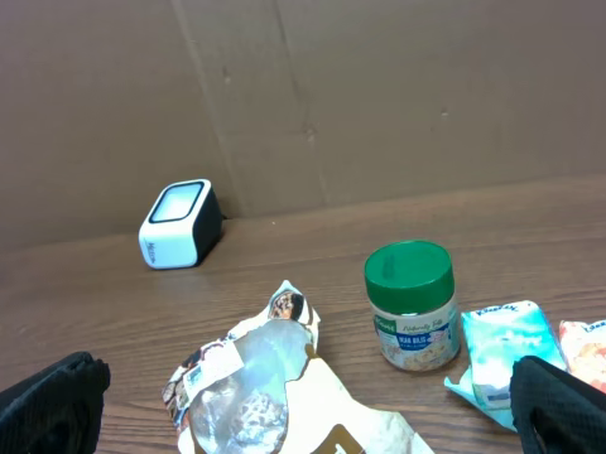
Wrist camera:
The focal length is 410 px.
A grasp on the green lid at x=408, y=269 requires a jaw opening of about 0.06 metres.
In camera coordinates, the green lid at x=408, y=269 has a depth of 0.30 metres.
